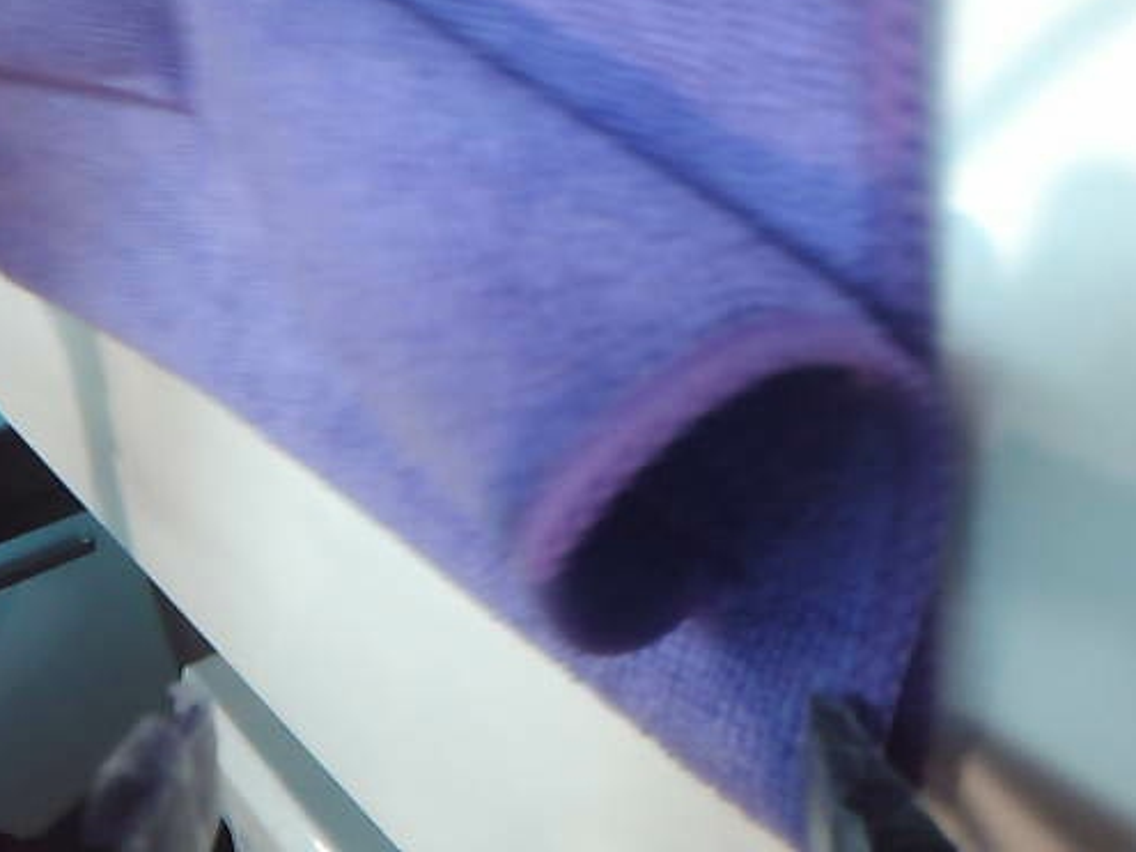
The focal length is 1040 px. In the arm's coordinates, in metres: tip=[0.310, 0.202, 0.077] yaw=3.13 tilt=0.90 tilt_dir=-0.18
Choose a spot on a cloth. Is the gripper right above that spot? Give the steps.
Cloth: pixel (439, 166)
Where the gripper would land: (794, 550)
Offset right in the picture ≈ -0.056 m
Offset up in the picture ≈ 0.032 m
Picture right, in the arm's axes = (cos(yaw), sin(yaw)) = (cos(3.13), sin(3.13)) = (-1.000, 0.012)
Picture up, in the arm's axes = (-sin(yaw), cos(yaw)) = (-0.012, -1.000)
Move = offset right × picture right + offset up × picture up = -0.056 × (-1.000, 0.012) + 0.032 × (-0.012, -1.000) = (0.056, -0.033) m
Target = tip + move = (0.310, 0.202) + (0.056, -0.033) = (0.366, 0.169) m
Distance to move = √(0.056² + (-0.033)²) = 0.065 m
Lined up (within 0.02 m)? 0.065 ≥ 0.02, so no
